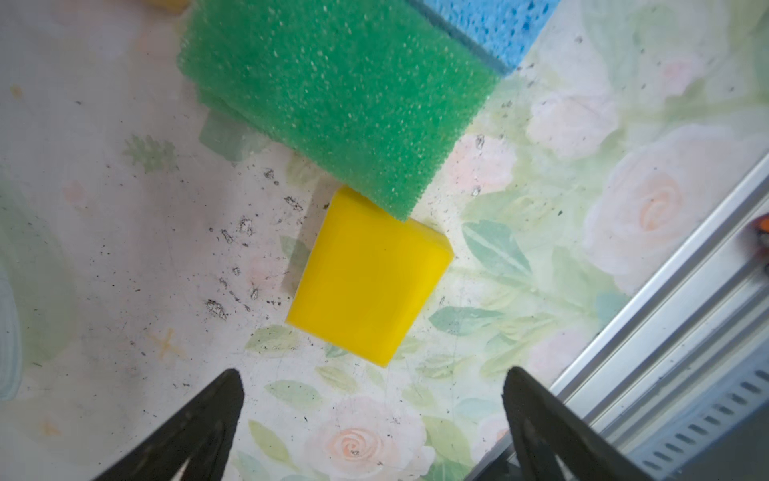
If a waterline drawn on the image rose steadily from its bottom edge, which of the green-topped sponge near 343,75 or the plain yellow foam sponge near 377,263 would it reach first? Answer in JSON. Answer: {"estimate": "the plain yellow foam sponge"}
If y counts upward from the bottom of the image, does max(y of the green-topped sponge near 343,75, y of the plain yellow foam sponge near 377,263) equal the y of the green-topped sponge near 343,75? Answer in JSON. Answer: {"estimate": "yes"}
